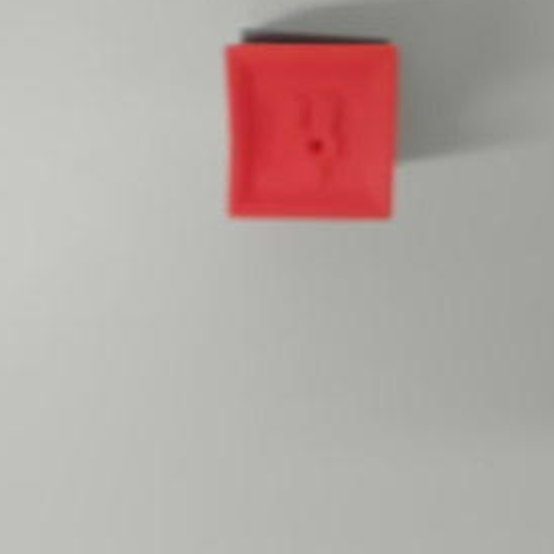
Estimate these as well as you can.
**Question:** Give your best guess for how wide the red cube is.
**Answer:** ~53 mm

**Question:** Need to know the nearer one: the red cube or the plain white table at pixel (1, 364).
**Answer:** The red cube

